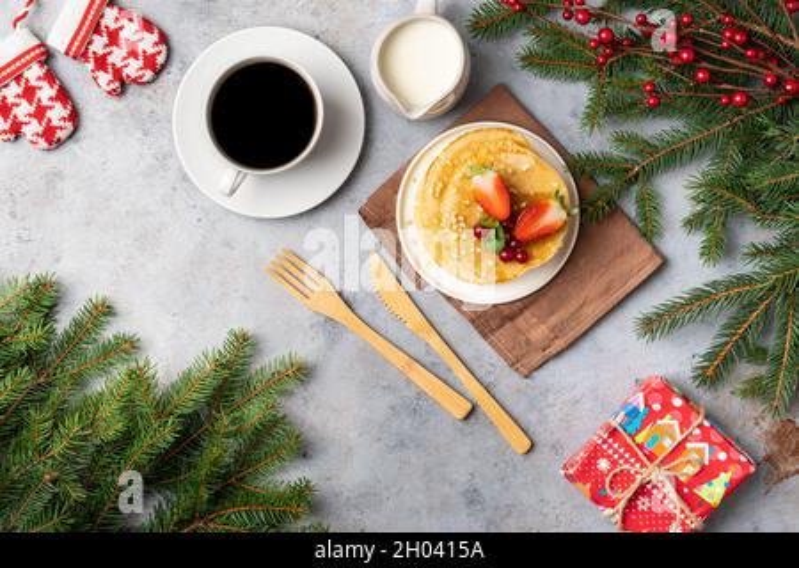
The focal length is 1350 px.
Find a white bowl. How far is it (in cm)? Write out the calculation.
Pixel: (448, 277)
Endpoints: (402, 181), (556, 274)
Span in pixels = sqrt((556 - 402)^2 + (274 - 181)^2) = 180 px
Physical span ≈ 14.1 cm
Depth = focal length * physical span / span in pixels = 1350 * 14.1 / 180 = 105.8 cm
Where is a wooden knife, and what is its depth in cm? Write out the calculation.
Pixel: (443, 350)
Endpoints: (370, 256), (528, 449)
Span in pixels = sqrt((528 - 370)^2 + (449 - 256)^2) = 249 px
Physical span ≈ 20.0 cm
Depth = focal length * physical span / span in pixels = 1350 * 20.0 / 249 = 108.4 cm
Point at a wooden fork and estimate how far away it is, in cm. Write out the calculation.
Pixel: (348, 318)
Endpoints: (274, 260), (467, 414)
Span in pixels = sqrt((467 - 274)^2 + (414 - 260)^2) = 247 px
Physical span ≈ 19.9 cm
Depth = focal length * physical span / span in pixels = 1350 * 19.9 / 247 = 108.8 cm
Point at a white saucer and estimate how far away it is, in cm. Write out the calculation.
Pixel: (302, 174)
Endpoints: (178, 93), (359, 153)
Span in pixels = sqrt((359 - 178)^2 + (153 - 93)^2) = 191 px
Physical span ≈ 15.1 cm
Depth = focal length * physical span / span in pixels = 1350 * 15.1 / 191 = 106.7 cm
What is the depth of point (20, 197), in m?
1.10
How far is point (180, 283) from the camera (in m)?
1.09
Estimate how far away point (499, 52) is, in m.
1.08
